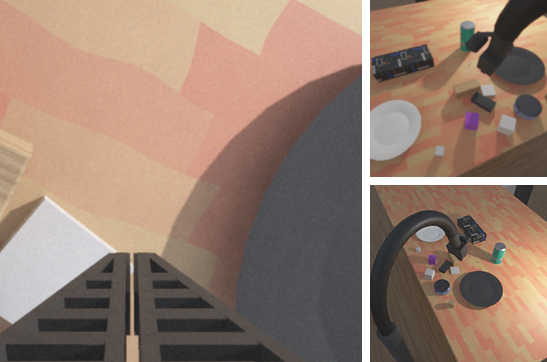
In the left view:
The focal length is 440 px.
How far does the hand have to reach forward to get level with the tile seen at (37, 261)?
2.2 in more.
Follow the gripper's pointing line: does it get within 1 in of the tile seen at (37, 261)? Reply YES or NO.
NO
